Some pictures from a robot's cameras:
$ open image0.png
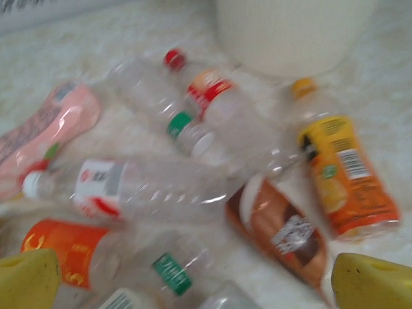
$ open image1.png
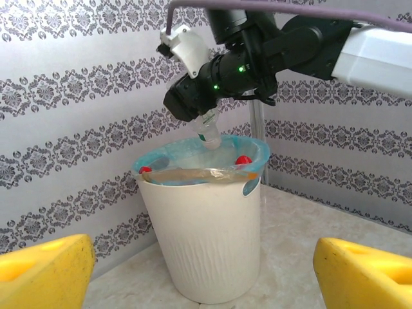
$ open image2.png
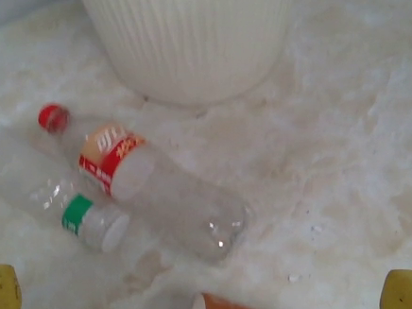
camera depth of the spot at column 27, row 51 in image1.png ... 490 millimeters
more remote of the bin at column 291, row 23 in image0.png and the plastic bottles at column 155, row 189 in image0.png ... the bin
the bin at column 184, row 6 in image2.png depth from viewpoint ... 301 millimeters
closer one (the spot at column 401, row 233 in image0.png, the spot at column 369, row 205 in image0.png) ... the spot at column 369, row 205 in image0.png
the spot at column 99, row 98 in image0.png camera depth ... 428 millimeters
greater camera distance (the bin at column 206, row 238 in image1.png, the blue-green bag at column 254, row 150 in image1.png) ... the blue-green bag
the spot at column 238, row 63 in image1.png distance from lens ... 311 millimeters
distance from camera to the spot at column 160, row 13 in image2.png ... 308 millimeters
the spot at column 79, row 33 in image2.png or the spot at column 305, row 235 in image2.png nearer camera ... the spot at column 305, row 235 in image2.png
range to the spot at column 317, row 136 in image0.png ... 312 millimeters
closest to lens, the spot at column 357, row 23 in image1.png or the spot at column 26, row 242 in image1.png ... the spot at column 357, row 23 in image1.png
